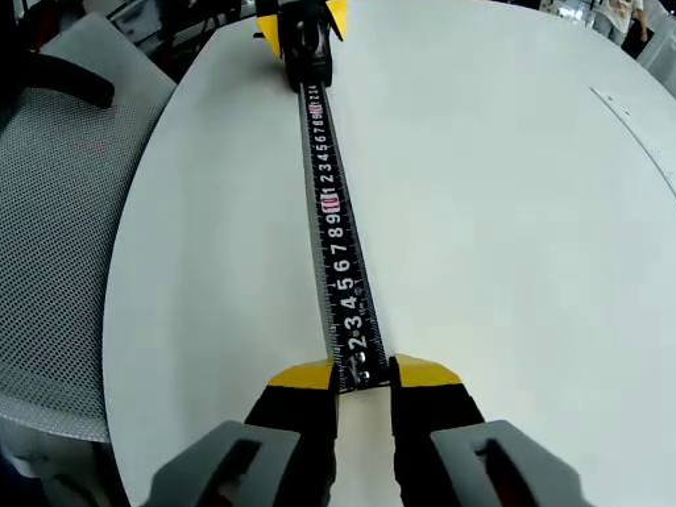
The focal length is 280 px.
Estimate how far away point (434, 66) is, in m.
0.265
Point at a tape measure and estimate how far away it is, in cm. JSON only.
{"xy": [348, 310], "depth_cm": 12.9}
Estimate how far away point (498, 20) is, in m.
0.387
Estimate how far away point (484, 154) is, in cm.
19.4
